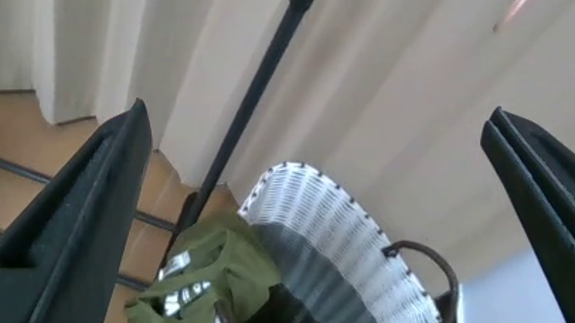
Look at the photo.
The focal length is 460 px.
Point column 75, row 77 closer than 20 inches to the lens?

no

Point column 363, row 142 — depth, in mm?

Looks like 1084 millimeters.

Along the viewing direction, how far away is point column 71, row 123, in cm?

About 108.9 centimeters.

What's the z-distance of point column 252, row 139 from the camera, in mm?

The depth is 1125 millimeters.

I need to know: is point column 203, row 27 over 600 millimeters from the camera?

yes

